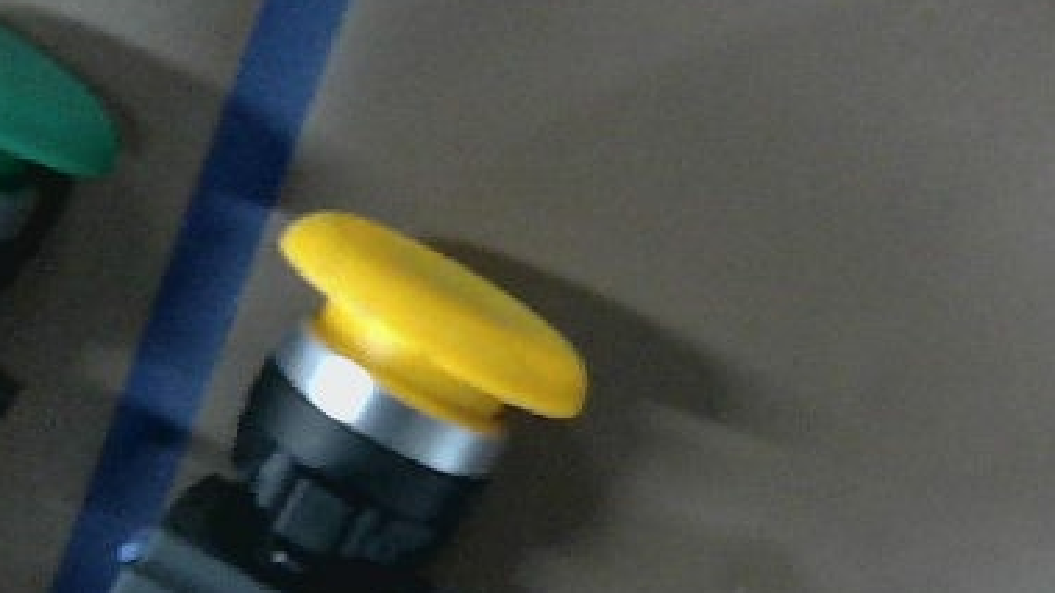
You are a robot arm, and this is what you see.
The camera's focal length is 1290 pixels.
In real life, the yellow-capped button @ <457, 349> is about 4 cm long.
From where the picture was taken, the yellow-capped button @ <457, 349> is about 14 cm away.
